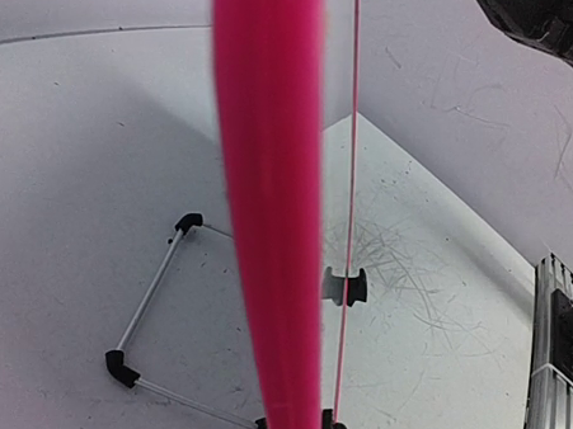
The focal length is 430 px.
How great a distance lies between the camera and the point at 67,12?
19.30 inches

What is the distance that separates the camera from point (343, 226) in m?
0.472

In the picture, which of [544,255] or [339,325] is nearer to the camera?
[339,325]

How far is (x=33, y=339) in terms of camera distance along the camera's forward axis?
0.734 feet

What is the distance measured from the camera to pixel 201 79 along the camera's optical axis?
55.2 centimetres

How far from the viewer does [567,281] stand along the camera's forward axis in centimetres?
65.2

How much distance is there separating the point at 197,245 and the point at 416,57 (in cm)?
54.4

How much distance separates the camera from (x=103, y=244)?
0.301m

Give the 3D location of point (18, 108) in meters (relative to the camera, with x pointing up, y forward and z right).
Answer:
(0.101, 0.350, -0.256)

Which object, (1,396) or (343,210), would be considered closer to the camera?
(1,396)

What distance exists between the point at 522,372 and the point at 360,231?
0.867 ft

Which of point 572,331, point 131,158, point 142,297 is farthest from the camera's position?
point 572,331

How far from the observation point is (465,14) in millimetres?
624

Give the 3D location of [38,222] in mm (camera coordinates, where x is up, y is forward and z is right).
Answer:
(-6, 282, -182)

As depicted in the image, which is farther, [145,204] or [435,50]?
[435,50]

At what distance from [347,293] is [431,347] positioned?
0.104 metres

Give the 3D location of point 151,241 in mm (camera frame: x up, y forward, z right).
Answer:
(-21, 325, -105)

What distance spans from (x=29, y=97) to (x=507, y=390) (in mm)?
585

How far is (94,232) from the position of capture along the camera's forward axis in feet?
0.995

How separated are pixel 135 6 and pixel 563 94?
68.7 centimetres

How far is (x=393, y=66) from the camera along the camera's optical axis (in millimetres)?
719

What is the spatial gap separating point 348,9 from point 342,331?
60.6 centimetres

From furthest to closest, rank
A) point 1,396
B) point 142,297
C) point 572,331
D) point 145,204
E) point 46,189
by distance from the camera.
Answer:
point 572,331
point 145,204
point 46,189
point 142,297
point 1,396
